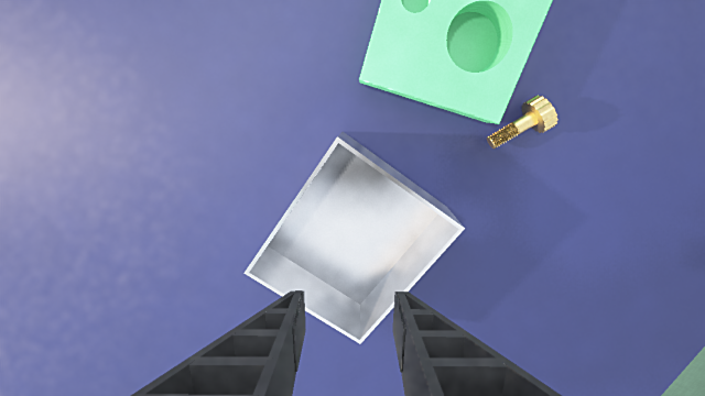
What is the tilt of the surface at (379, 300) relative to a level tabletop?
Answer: 90°.
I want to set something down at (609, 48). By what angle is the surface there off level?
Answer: 0°.
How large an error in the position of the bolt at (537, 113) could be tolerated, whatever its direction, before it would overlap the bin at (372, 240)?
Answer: 1.7 inches.
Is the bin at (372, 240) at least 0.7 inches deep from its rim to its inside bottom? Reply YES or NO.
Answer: YES.
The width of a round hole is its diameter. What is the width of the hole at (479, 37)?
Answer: 1.2 inches.
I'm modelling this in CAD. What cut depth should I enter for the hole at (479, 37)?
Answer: 0.7 inches.
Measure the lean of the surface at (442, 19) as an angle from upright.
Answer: 90°.
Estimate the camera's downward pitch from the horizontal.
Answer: 73°.
